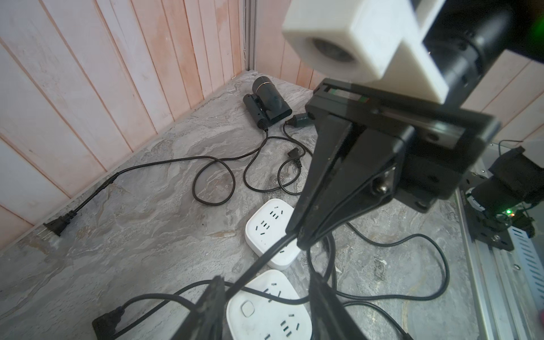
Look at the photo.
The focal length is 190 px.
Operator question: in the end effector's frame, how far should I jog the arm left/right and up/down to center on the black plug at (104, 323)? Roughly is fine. Left 9 in, down 8 in.
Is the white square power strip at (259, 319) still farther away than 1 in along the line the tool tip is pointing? Yep.
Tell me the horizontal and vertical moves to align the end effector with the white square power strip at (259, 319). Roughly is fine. Left 0 in, down 7 in.
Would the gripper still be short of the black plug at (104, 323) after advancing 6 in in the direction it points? Nope.
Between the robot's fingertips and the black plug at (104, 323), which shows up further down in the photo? The black plug at (104, 323).
